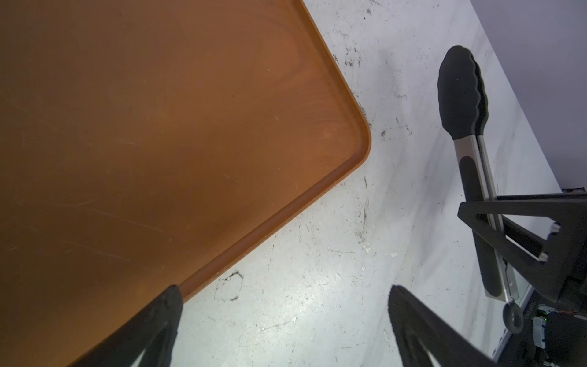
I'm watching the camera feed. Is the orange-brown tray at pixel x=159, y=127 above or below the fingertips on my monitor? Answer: Above
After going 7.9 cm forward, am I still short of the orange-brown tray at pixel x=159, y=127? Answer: Yes
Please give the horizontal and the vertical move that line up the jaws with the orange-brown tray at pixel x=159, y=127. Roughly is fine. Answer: 10 cm to the left; 5 cm up
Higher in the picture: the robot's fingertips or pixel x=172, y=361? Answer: The robot's fingertips
